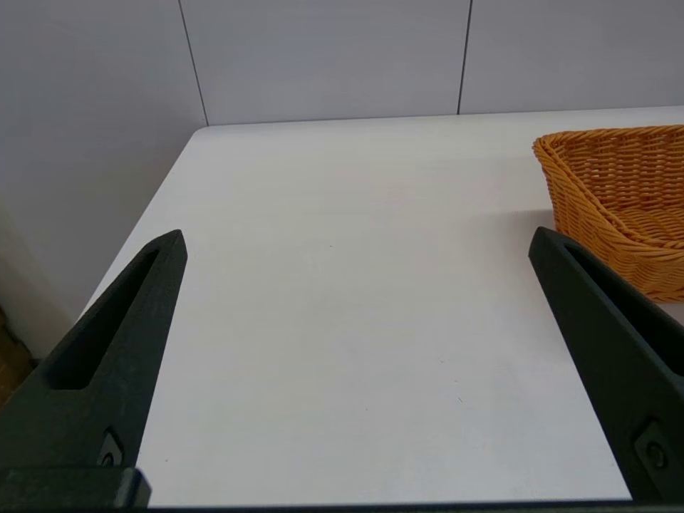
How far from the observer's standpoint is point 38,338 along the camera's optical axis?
1.05m

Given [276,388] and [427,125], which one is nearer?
[276,388]

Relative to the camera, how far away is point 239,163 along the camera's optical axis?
0.61 m

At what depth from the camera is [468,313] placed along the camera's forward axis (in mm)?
397

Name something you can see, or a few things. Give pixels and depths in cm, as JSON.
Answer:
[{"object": "orange-tan basket", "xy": [667, 206], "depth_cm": 48.2}]

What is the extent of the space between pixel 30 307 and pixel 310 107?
2.524 feet

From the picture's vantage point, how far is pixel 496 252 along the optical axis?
45.9cm

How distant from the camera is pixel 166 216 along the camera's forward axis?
517 millimetres

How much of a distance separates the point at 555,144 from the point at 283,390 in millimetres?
344

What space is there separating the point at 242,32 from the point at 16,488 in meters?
0.67

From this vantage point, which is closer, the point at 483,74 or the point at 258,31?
the point at 258,31

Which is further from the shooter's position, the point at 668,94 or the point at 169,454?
the point at 668,94

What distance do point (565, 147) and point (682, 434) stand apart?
43.8cm

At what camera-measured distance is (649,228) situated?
0.46 meters

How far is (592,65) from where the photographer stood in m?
0.66

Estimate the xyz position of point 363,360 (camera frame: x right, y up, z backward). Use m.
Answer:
(0.017, -0.082, -0.361)

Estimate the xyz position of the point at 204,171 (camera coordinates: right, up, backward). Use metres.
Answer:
(-0.178, 0.110, -0.592)

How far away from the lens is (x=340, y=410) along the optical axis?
0.33m
